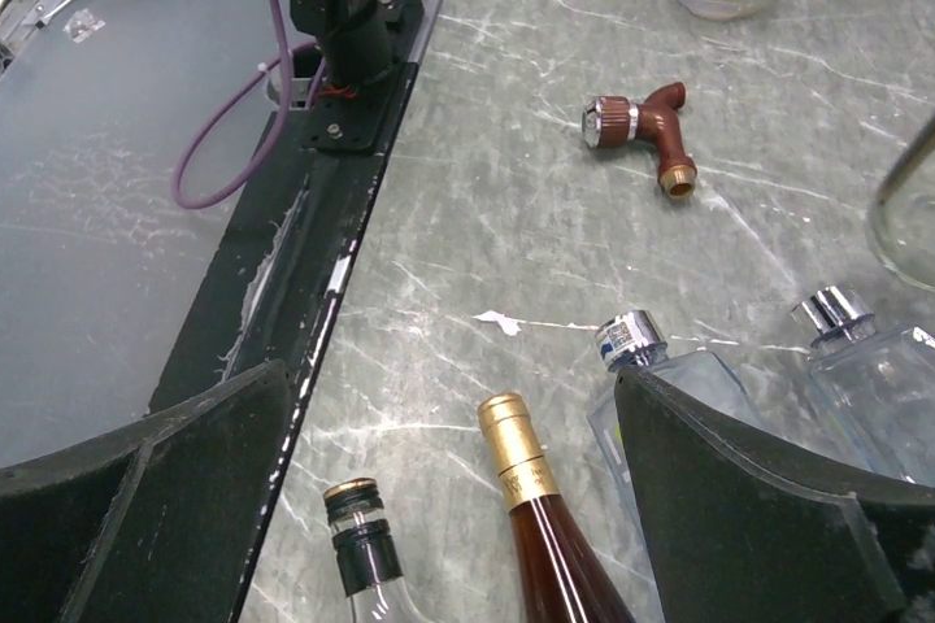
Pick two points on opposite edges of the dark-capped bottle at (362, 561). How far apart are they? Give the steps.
Actual size ~ 2.8 cm
Edge pixels: (339, 571), (394, 549)
Size in pixels = sqrt((394 - 339)**2 + (571 - 549)**2) = 59 px
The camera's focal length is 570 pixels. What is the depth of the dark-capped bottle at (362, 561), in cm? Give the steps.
Depth = focal length * actual size / size in pixels = 570 * 2.8 / 59 = 27.1 cm
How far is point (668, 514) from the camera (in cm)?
10.9
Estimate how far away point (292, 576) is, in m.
0.337
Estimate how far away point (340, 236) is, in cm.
45.0
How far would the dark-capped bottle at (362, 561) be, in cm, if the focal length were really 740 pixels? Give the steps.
Depth = focal length * actual size / size in pixels = 740 * 2.8 / 59 = 35.1 cm
